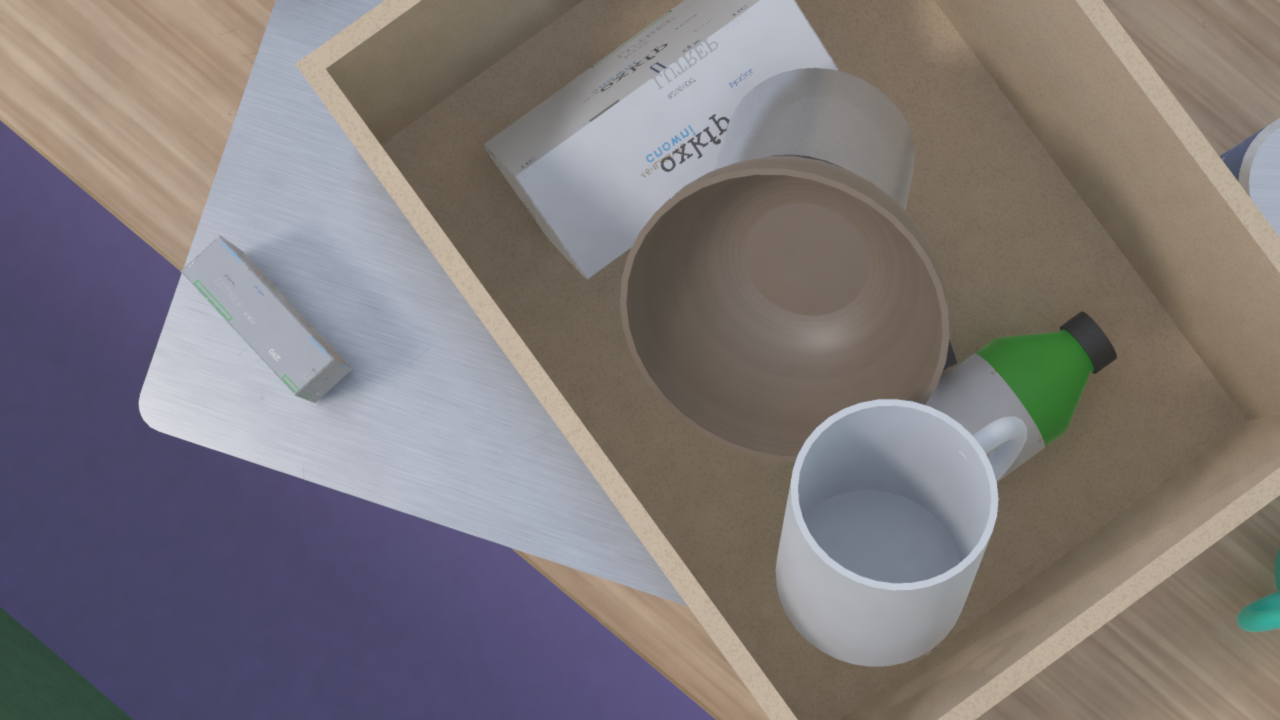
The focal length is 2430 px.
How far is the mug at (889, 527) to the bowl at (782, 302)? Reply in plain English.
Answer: The segment joining the mug at (889, 527) and the bowl at (782, 302) has a length of 4.5 in.
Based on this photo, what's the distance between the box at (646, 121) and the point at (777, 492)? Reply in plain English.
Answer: Measured in 3D, the distance from the box at (646, 121) to the point at (777, 492) is 8.5 in.
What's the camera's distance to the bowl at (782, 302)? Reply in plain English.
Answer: The depth of the bowl at (782, 302) is 44.3 in.
